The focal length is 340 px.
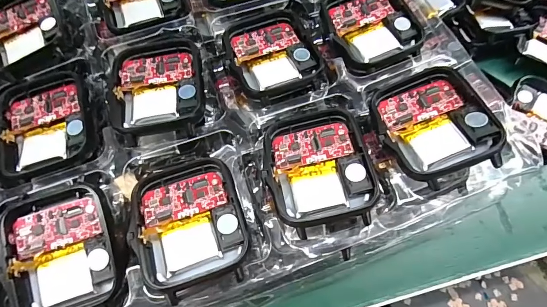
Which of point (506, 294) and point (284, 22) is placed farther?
point (506, 294)

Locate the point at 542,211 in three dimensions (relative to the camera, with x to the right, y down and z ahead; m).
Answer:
(0.141, 0.031, 0.177)

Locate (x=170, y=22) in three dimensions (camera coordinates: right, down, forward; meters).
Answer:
(-0.048, -0.061, 0.156)

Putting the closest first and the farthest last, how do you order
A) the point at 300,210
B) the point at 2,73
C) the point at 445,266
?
the point at 300,210 < the point at 2,73 < the point at 445,266

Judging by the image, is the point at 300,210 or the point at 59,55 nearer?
the point at 300,210

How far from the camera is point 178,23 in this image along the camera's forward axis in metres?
0.155

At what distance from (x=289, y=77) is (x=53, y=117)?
0.337 feet

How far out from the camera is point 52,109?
0.476 feet

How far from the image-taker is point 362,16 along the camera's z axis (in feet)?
0.520

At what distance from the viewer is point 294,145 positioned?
133 millimetres

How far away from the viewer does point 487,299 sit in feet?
2.663

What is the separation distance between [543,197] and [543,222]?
0.56 inches

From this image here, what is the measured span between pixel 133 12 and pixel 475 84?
0.621ft

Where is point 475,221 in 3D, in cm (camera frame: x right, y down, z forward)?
(10.6, 3.6, 17.6)

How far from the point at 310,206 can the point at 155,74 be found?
86 mm

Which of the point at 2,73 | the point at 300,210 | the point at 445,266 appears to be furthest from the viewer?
the point at 445,266

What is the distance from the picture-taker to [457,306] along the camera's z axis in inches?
31.64

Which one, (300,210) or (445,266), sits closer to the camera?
(300,210)

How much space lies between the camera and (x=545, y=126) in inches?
7.27

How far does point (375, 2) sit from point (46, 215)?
0.546 ft

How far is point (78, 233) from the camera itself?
122 mm

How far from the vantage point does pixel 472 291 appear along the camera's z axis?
32.27 inches

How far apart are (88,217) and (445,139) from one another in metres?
0.136
